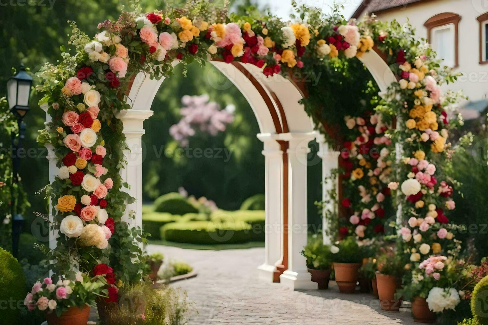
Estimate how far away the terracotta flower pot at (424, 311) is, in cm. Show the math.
Endpoints: (422, 297), (422, 322)
Real size ≈ 29.3 cm
Size in the image = 322 - 297 = 25 px
Focal length ≈ 570 px
Depth = focal length × real size / size in the image = 570 × 29.3 / 25 = 668.0 cm
